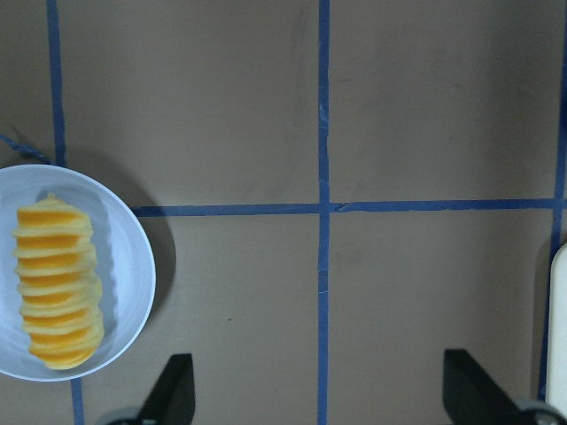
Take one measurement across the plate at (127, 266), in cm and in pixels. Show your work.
Physical span ≈ 19.2 cm
Opposite edges: (77, 173), (77, 377)
Span in pixels = 377 − 173 = 204 px
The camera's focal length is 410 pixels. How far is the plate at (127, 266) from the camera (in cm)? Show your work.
Distance = focal length × physical span / span in pixels = 410 × 19.2 / 204 = 38.6 cm
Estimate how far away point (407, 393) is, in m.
0.431
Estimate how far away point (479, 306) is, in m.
0.423
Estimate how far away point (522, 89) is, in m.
0.396
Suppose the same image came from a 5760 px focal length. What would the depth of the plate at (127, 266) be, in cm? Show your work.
Distance = focal length × physical span / span in pixels = 5760 × 19.2 / 204 = 542.1 cm
